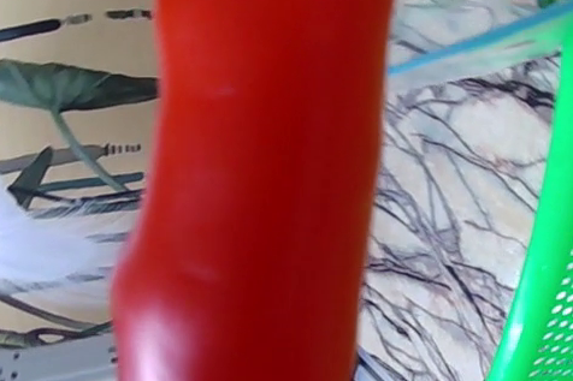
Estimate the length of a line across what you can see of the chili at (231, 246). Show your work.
True size ≈ 3.1 cm
Opposite edges: (132, 237), (364, 259)
Apparent size = √((364 − 132)² + (259 − 237)²) = 233 px
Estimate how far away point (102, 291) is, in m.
0.700
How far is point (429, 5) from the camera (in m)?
0.315
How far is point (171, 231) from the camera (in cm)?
6.2
